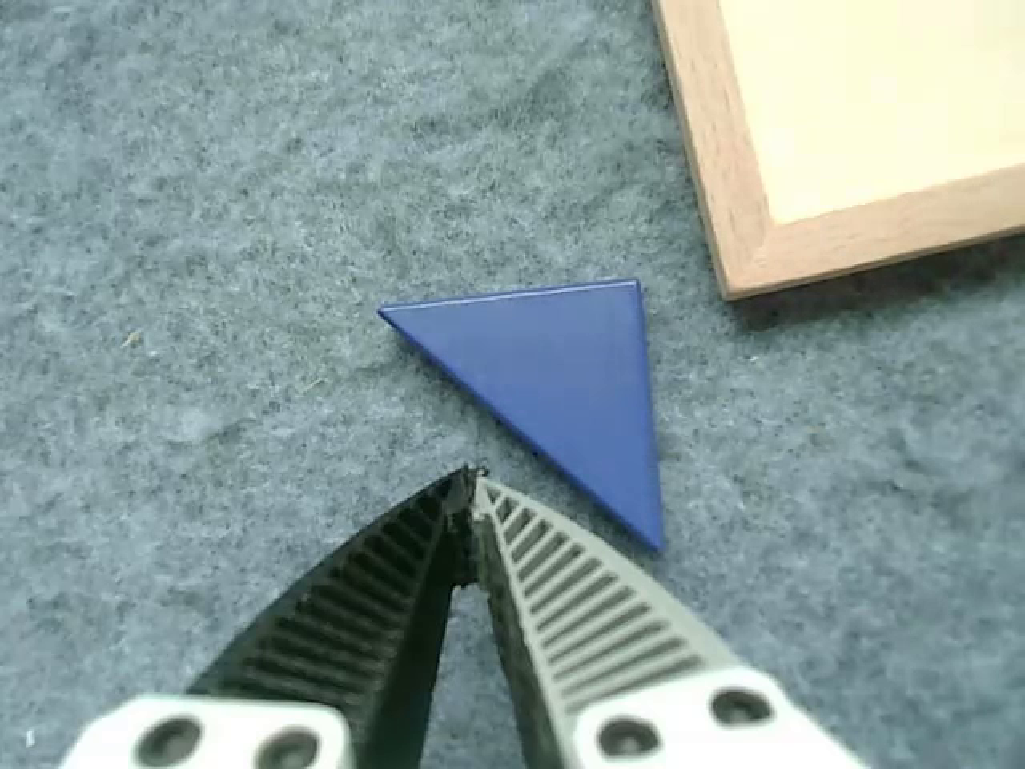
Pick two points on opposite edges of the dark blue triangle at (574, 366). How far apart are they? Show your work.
Physical span: about 3.2 cm
Opposite edges: (517, 433), (640, 290)
Apparent span = sqrt((640 - 517)^2 + (433 - 290)^2) = 189 px
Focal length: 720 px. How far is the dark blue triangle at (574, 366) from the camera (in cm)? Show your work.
Distance from the camera = focal length * physical span / apparent span = 720 * 3.2 / 189 = 12.2 cm
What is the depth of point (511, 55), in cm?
13.7
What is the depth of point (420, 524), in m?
0.113
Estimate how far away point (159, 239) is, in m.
0.147
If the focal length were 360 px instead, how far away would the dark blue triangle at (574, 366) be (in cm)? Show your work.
Distance from the camera = focal length * physical span / apparent span = 360 * 3.2 / 189 = 6.1 cm
